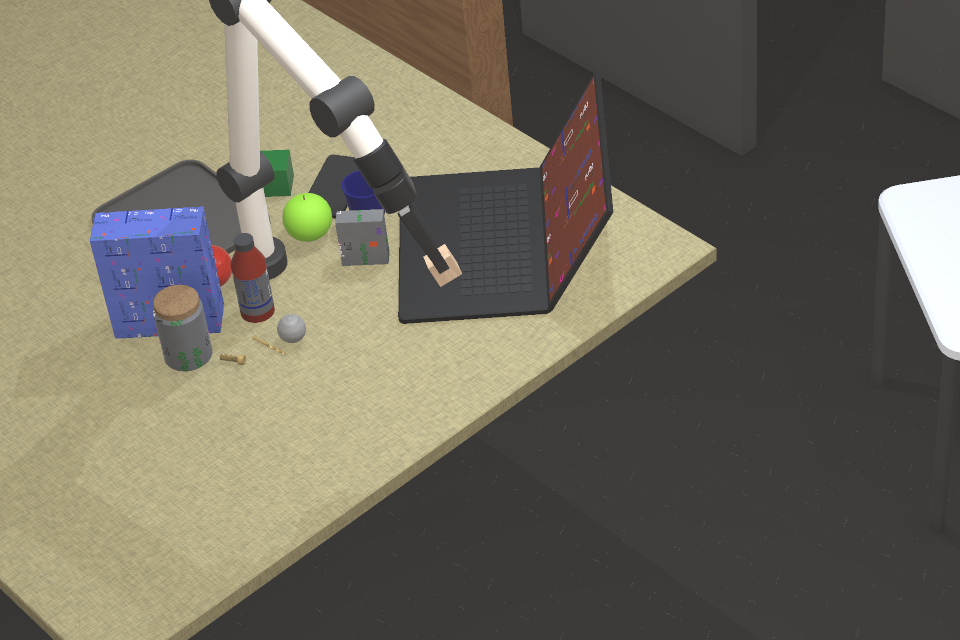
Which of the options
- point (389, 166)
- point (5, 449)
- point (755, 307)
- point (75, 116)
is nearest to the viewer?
point (389, 166)

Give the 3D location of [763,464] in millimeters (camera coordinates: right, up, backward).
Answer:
(522, -266, -4114)

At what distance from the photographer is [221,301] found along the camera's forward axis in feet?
11.489

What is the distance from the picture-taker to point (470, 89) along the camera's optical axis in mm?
4658

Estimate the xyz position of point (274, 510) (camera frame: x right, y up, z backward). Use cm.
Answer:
(-29.4, -27.2, -319.3)

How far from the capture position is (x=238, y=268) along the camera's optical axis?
3.420m

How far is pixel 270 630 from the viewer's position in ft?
12.854

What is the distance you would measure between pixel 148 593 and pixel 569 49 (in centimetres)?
229.2

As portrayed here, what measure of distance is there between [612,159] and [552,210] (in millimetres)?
1265

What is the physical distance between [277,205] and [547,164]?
45.2 centimetres

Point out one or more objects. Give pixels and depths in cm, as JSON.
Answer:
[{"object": "jar", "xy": [182, 328], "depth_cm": 335.3}, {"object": "ball", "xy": [291, 328], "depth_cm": 341.7}]

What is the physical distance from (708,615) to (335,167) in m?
1.004

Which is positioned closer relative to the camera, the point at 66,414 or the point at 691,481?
the point at 66,414

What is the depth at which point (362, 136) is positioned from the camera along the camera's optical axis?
9.991 ft

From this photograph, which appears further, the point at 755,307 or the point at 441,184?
the point at 755,307

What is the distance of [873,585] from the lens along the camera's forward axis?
12.742 feet

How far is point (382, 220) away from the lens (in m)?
3.506

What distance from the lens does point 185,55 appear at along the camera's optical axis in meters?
4.033
